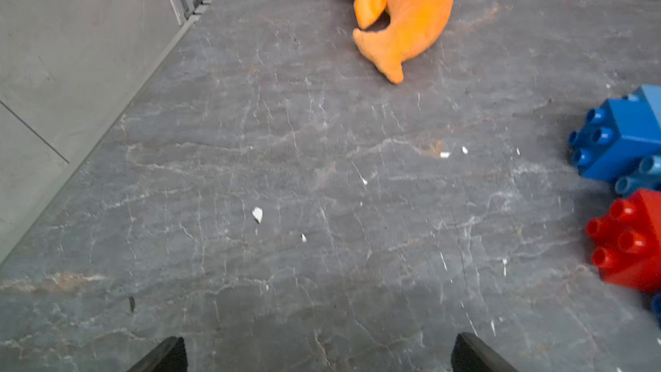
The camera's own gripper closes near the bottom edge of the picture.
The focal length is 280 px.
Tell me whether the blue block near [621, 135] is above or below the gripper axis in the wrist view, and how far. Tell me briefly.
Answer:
I'd say 51 millimetres up.
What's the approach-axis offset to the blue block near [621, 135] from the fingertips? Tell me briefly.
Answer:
Estimated 81 millimetres.
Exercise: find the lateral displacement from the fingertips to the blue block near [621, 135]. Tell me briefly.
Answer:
161 millimetres right or so.
